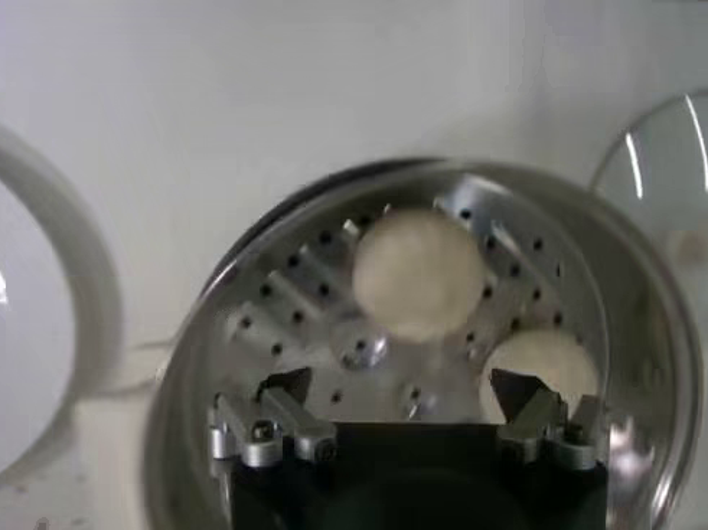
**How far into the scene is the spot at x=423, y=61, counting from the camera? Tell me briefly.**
15.9 in or so.

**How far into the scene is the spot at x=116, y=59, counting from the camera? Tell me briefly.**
14.6 in or so.

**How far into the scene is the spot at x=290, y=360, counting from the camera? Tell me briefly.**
11.2 in or so.

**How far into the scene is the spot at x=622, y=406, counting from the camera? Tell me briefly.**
11.8 in or so.

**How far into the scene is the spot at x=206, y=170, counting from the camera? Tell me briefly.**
15.6 in or so.

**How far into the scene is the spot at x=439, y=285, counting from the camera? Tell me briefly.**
9.6 in or so.

